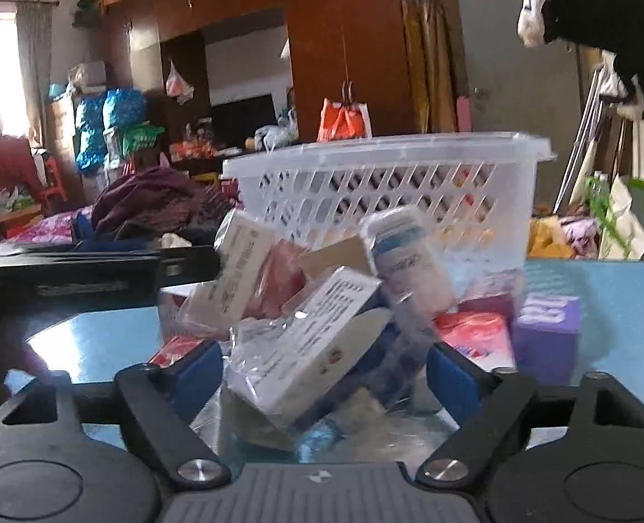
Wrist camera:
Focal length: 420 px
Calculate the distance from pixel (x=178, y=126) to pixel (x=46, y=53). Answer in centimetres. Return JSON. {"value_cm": 158.2}
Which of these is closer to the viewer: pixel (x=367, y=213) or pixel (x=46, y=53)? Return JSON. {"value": "pixel (x=367, y=213)"}
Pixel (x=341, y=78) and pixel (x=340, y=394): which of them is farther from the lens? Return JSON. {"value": "pixel (x=341, y=78)"}
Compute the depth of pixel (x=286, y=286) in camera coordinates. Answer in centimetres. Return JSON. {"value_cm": 24.5}
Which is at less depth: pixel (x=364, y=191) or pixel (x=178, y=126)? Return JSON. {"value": "pixel (x=364, y=191)"}
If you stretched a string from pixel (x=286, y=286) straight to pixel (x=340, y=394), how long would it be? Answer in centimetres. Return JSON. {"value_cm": 9.4}
